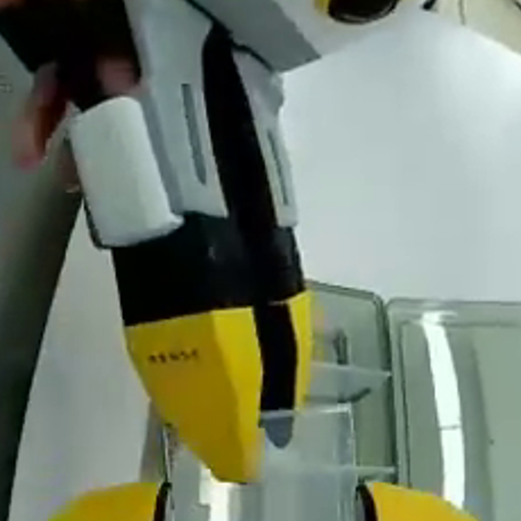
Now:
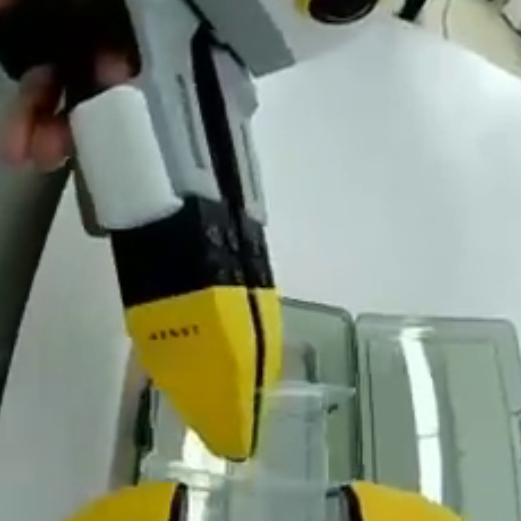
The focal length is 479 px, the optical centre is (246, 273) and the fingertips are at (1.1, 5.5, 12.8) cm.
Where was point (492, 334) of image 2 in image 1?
out of view
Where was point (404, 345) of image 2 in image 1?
[427, 331]
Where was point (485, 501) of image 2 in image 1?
[515, 488]
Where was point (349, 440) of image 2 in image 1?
[385, 424]
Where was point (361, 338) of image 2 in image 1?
[392, 323]
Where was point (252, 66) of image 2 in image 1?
[275, 64]
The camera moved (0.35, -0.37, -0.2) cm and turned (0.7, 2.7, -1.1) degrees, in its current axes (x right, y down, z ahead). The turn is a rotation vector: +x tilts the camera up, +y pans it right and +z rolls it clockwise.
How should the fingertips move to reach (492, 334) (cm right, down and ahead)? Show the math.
In image 1: out of view, so can't triangulate
Depth ~ 29.3 cm
Right of the camera ~ 16.7 cm
Down from the camera ~ 4.1 cm
Offset = (right, down, depth) - fingertips = (16.7, 4.1, 29.3) - (1.1, 5.5, 12.8) = (15.6, -1.4, 16.5) cm
Is that point where the fingertips would close? no
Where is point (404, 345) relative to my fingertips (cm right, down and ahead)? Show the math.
In image 1: (427, 331)
Lens distortion: too large to triangulate
Depth ~ 29.2 cm
Right of the camera ~ 10.1 cm
Down from the camera ~ 4.6 cm
Offset = (right, down, depth) - fingertips = (10.1, 4.6, 29.2) - (1.1, 5.5, 12.8) = (9.0, -0.9, 16.4) cm
Is that point where the fingertips would close? no
